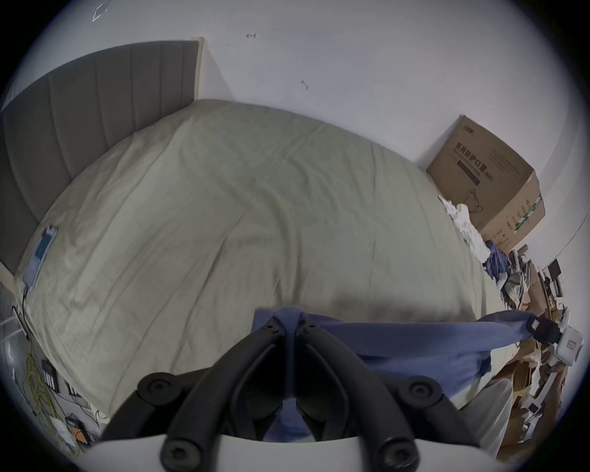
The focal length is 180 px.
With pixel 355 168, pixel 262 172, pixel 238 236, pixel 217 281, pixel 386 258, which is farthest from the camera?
pixel 355 168

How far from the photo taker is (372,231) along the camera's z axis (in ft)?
1.221

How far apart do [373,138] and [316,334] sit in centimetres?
112.3

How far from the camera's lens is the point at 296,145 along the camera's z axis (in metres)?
0.534

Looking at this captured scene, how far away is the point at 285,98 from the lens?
78.9 centimetres

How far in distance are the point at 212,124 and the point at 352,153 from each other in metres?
0.522

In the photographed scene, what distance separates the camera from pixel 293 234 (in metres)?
0.306

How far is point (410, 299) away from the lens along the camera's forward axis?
0.291 m

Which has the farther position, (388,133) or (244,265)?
(388,133)

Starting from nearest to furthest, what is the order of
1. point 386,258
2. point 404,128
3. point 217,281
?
point 217,281 → point 386,258 → point 404,128

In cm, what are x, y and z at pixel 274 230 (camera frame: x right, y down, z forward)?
(-3.5, -0.8, 29.8)

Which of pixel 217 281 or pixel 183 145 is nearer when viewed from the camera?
pixel 217 281

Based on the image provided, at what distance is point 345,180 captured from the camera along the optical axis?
0.472m

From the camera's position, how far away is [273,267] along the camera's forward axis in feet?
0.843

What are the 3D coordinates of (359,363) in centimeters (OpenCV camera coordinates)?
(2.6, 5.0, 5.8)

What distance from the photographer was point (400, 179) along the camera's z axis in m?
0.633

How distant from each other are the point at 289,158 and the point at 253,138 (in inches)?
5.70

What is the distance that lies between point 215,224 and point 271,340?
238 mm

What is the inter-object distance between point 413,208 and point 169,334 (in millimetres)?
679

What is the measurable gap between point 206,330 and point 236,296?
0.190 feet

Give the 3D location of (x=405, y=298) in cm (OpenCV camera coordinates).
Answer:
(20.8, 11.7, 28.8)

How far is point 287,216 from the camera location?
0.327 metres

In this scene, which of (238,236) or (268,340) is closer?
(268,340)
